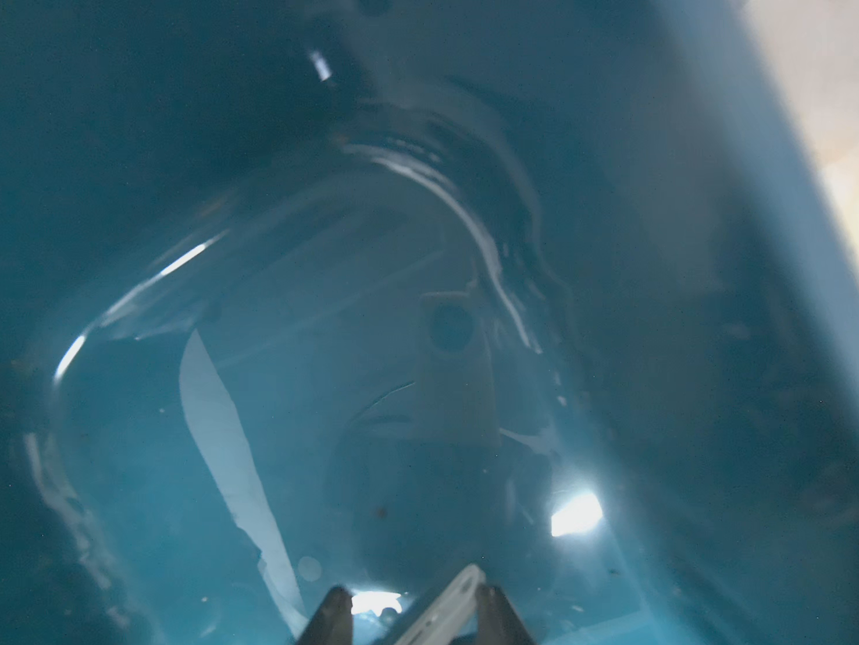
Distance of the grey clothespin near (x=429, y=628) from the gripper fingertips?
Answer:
1.8 cm.
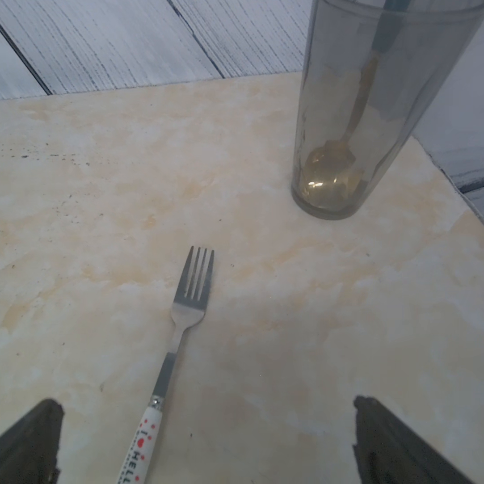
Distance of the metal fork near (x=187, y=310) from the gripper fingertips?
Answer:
10.4 cm.
